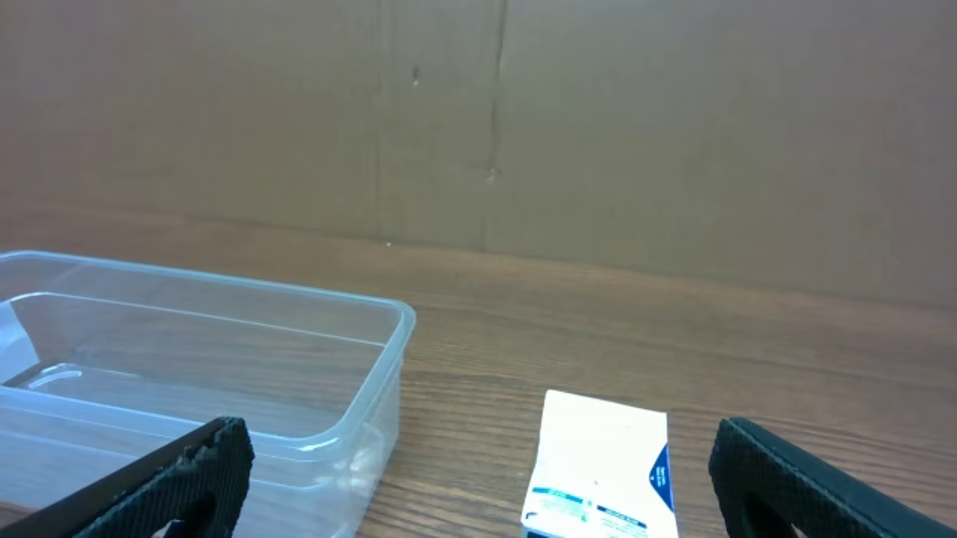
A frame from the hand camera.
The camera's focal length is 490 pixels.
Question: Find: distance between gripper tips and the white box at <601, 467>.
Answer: 21.7 centimeters

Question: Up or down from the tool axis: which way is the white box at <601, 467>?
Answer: down

